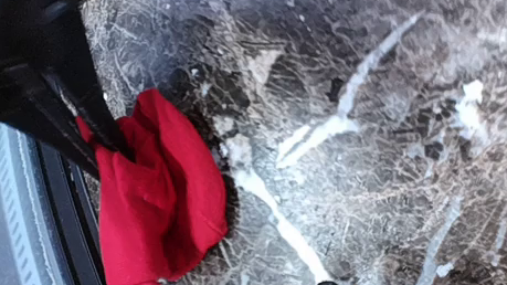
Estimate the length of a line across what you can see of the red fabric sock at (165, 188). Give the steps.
Actual size ≈ 5.0 cm
Endpoints: (100, 200), (221, 178)
Apparent size = sqrt((221 - 100)^2 + (200 - 178)^2) = 123 px
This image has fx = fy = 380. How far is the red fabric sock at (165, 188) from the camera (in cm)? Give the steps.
Distance = focal length * actual size / apparent size = 380 * 5.0 / 123 = 15.4 cm
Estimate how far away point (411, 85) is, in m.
0.110
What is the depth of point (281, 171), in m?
0.136
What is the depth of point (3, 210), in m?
0.285
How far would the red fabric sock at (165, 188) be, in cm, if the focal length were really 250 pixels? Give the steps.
Distance = focal length * actual size / apparent size = 250 * 5.0 / 123 = 10.2 cm
